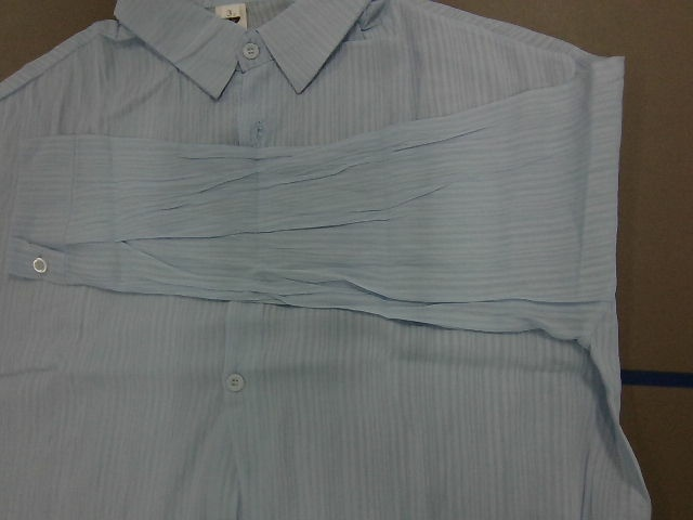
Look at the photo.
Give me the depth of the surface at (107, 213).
Roughly 38.7 cm.
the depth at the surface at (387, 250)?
Around 36.2 cm.
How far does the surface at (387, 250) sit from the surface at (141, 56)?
It comes to 25.8 cm.
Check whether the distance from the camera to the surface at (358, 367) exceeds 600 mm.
Nope
